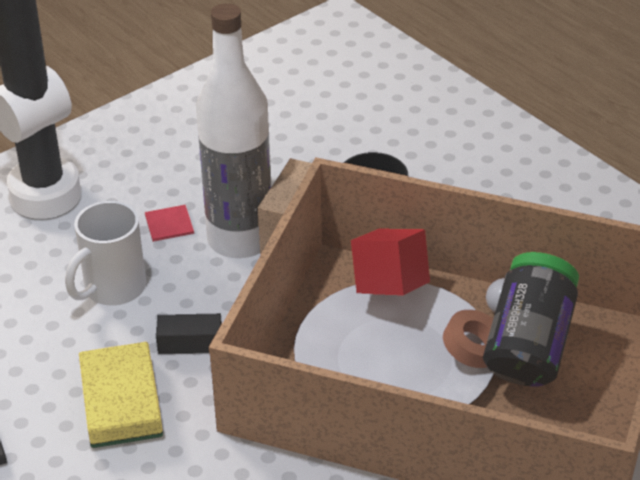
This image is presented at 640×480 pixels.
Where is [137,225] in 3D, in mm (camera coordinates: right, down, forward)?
(-192, -15, 1592)

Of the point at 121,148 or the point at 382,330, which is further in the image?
the point at 121,148

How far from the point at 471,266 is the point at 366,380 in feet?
0.992

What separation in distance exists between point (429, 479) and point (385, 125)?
1.857ft

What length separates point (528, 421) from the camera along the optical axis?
1343 millimetres

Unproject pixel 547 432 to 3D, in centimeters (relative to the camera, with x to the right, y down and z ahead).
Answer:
(20.1, 17.0, 133.5)

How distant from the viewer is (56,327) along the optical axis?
1.608m

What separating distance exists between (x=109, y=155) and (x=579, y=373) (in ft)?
2.090

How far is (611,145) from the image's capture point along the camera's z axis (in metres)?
3.348

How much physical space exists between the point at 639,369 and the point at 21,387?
63.3cm

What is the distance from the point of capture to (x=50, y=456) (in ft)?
4.842

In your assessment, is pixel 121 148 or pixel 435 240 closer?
pixel 435 240

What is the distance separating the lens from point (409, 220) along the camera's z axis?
162.8 cm

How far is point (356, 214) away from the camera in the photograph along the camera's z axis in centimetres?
164.8

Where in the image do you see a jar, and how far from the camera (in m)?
(532, 319), 1.460 m

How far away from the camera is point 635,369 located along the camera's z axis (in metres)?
1.548

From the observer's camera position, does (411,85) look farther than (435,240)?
Yes

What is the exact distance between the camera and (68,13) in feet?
12.365
